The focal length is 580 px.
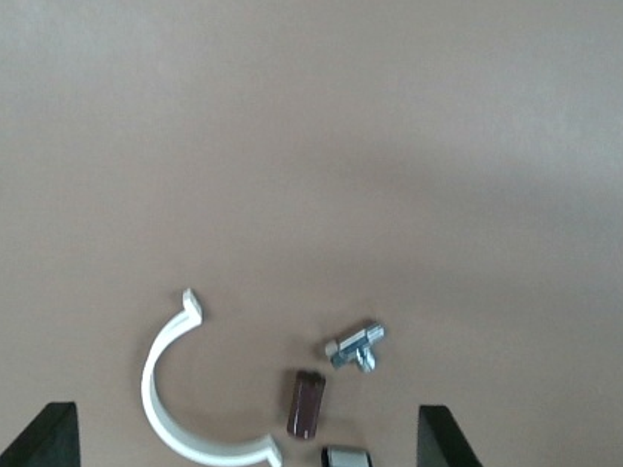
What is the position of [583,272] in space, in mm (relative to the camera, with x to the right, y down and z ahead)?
(269, 39, 582)

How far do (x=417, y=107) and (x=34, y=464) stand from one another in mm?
459

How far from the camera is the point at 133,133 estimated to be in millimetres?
500

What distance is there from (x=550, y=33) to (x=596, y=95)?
7.4 centimetres

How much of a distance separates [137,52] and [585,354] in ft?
1.728

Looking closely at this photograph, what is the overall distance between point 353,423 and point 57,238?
34.2 cm

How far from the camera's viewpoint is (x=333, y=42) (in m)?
0.500

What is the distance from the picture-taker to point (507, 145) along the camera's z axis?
1.776 feet

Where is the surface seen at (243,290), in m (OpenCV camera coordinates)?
(-0.065, 0.054, 0.547)

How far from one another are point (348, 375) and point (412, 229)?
159 millimetres

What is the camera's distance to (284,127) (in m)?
0.514

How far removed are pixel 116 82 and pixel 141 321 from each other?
222 millimetres

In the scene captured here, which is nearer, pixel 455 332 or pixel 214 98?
pixel 214 98

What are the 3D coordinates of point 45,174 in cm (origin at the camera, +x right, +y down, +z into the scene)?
(-23.7, -5.2, 50.0)

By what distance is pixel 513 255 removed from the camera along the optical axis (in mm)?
569

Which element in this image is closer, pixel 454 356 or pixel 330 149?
pixel 330 149

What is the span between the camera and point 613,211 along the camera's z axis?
1.867ft

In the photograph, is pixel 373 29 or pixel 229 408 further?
pixel 229 408

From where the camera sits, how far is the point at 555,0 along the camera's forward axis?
1.683ft

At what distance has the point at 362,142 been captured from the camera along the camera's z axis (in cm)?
52.5

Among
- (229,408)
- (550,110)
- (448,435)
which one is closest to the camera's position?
(448,435)

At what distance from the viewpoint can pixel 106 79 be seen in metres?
0.486

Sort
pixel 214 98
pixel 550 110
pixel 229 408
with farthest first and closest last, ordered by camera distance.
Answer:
pixel 229 408 > pixel 550 110 > pixel 214 98
